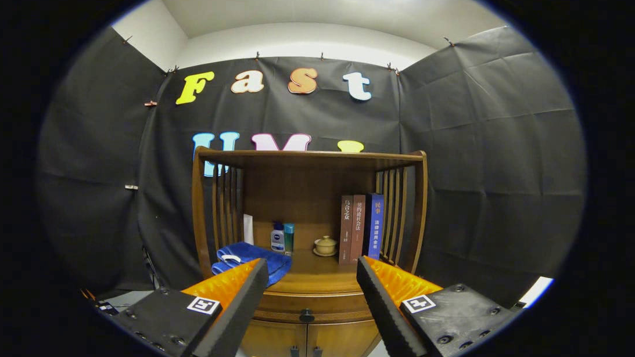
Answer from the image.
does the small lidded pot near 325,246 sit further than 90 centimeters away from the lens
no
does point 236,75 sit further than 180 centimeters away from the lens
no
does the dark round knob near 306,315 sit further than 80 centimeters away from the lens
no
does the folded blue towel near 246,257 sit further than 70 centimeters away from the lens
no
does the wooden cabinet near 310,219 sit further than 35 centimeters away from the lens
yes
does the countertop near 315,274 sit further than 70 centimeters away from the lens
no
